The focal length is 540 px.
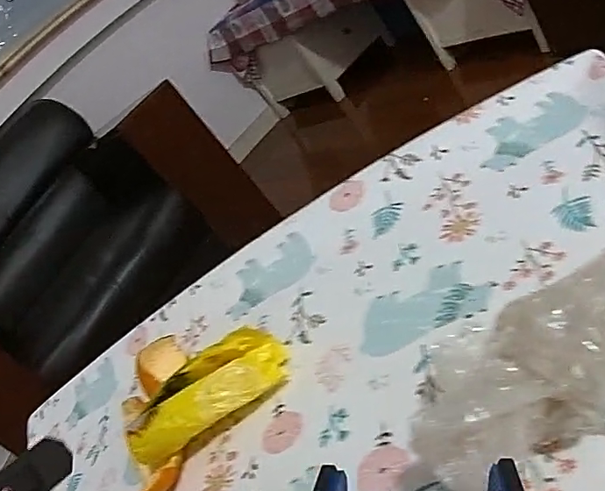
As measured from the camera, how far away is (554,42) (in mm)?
1278

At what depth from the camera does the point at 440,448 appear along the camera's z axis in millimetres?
133

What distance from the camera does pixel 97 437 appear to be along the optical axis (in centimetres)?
34.3

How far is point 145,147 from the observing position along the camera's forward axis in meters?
1.223

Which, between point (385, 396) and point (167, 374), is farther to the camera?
point (167, 374)

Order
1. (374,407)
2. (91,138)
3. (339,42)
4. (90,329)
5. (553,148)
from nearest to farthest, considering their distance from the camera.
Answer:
(374,407) < (553,148) < (90,329) < (91,138) < (339,42)

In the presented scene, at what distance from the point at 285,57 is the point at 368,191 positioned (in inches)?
73.84

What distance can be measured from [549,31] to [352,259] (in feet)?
4.217

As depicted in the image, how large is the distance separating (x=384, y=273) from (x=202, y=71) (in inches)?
80.45

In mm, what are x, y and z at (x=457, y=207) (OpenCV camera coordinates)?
(76, -20, 263)

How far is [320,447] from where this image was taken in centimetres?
21.0

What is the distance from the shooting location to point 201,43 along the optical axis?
2.094 m

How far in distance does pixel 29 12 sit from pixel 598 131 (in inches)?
78.76

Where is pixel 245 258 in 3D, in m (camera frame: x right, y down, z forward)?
(-0.036, 0.007, 0.347)

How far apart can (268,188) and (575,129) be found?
1607 mm

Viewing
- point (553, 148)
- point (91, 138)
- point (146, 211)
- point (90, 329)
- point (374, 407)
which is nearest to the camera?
point (374, 407)

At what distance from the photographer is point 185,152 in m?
1.284

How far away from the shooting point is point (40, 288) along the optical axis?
144.1 cm

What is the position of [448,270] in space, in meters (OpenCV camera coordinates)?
(0.065, 0.011, 0.236)

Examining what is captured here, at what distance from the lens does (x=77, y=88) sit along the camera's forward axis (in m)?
1.796

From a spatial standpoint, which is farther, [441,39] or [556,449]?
[441,39]

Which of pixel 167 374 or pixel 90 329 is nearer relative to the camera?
pixel 167 374

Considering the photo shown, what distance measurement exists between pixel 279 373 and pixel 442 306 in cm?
8.1
